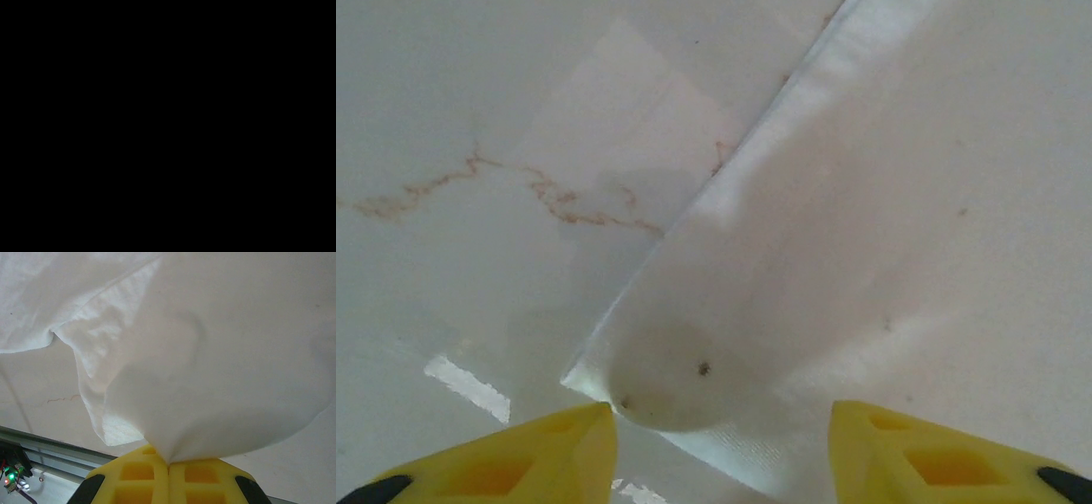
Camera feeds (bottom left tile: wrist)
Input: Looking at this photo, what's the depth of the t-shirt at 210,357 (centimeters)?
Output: ~13.0 centimeters.
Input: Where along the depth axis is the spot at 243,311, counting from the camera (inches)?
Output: ~4.3 inches.
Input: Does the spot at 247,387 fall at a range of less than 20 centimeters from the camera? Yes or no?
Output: Yes.
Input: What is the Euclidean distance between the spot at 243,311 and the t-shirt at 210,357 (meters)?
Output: ~0.033 meters.
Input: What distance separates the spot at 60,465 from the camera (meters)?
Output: ~0.319 meters.
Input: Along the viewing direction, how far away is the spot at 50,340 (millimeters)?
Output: ~194 millimeters.
